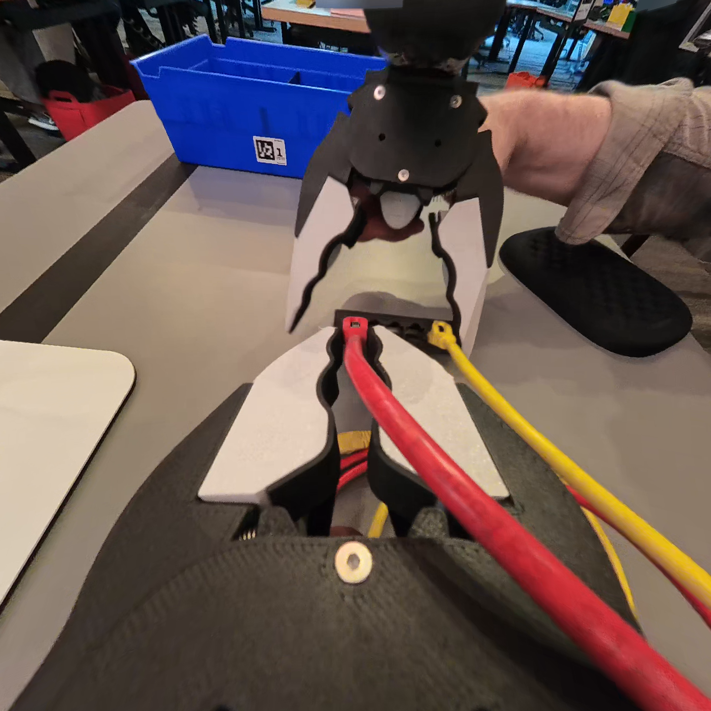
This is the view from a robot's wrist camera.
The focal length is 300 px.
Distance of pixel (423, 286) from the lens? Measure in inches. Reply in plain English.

The camera is separated from pixel (423, 286) by 12.0 in.

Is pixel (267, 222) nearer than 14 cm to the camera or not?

No

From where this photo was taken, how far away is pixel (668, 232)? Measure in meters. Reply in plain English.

The distance from the camera to pixel (668, 232) is 0.273 m.

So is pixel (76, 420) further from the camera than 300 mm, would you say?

No

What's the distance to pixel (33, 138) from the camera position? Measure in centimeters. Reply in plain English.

From the viewpoint of this photo, pixel (33, 138) is 199.0 cm away.

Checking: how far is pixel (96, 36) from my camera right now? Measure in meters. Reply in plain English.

Pixel (96, 36) sits 2.027 m from the camera.

